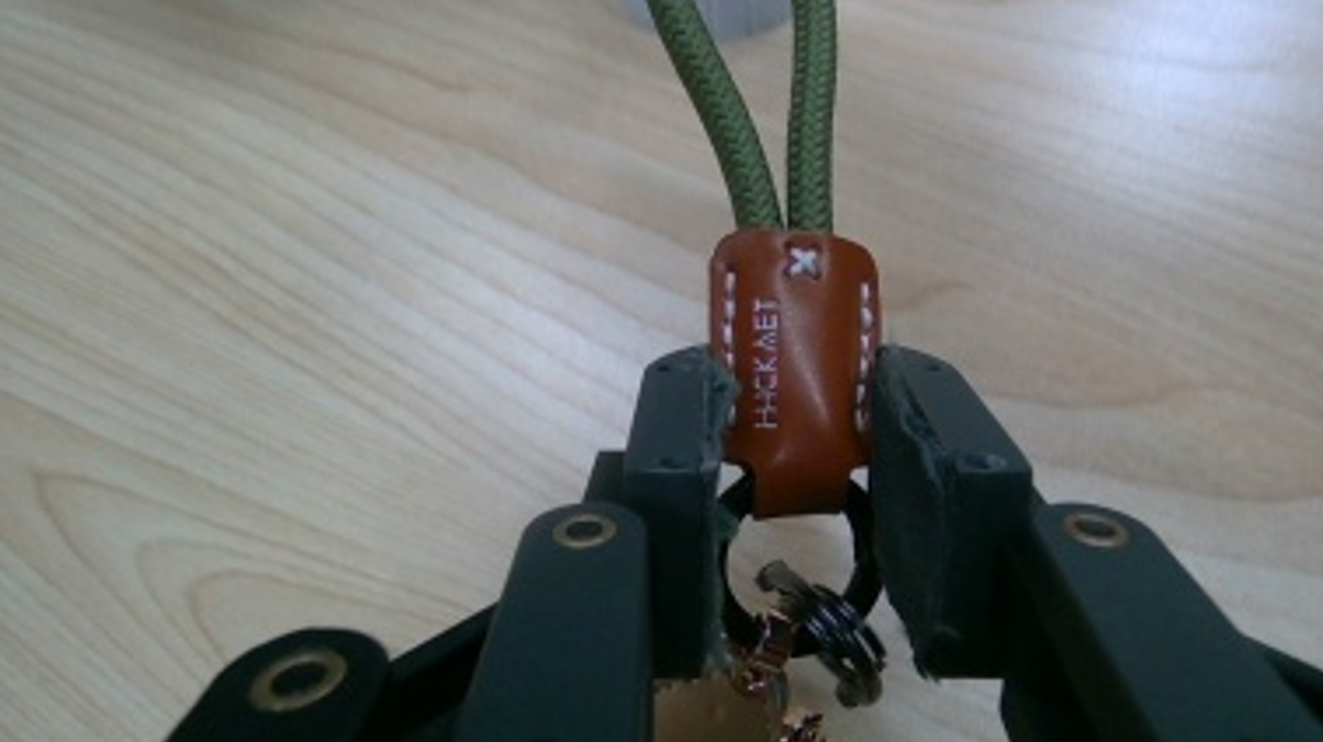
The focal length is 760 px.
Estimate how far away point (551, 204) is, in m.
0.181
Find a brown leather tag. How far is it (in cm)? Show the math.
Location: (792, 278)
Edges: (796, 232), (796, 512)
Apparent span = 512 − 232 = 280 px
Real span ≈ 3.5 cm
Distance from the camera = focal length × real span ÷ apparent span = 760 × 3.5 ÷ 280 = 9.5 cm
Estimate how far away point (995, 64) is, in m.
0.194
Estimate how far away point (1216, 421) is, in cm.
15.2
